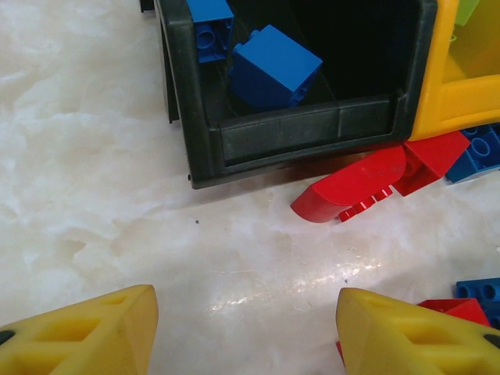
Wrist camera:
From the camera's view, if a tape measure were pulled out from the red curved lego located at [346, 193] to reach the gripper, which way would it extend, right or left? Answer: Left.
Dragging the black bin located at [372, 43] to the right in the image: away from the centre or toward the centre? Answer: Away from the centre.
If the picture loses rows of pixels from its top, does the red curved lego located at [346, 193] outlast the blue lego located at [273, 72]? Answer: Yes.
